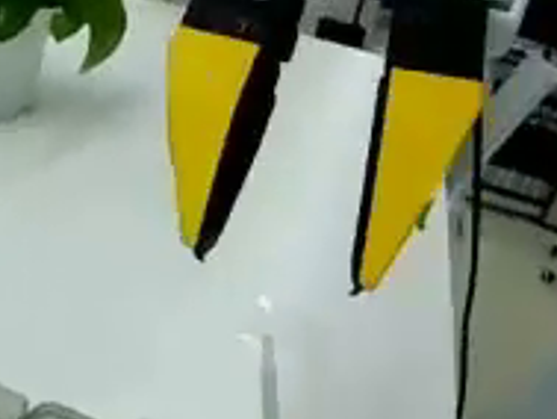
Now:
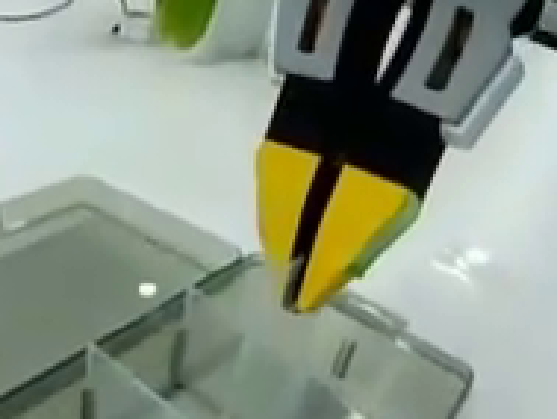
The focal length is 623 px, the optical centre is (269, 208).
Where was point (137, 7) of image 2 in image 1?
out of view
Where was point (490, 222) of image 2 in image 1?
[298, 270]
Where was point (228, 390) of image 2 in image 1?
out of view
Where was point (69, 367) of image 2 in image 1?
out of view
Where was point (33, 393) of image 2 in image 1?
out of view
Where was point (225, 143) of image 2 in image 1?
out of view
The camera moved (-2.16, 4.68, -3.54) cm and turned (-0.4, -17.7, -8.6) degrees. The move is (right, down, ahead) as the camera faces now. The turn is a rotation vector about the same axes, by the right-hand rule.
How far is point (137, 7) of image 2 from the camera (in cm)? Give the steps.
Same point in image 1: out of view, so can't triangulate
Depth by eye ≈ 85.2 cm
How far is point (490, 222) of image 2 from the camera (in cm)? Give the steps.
Same point in image 1: (298, 270)
Lens distortion: too large to triangulate
Depth by eye ≈ 49.0 cm
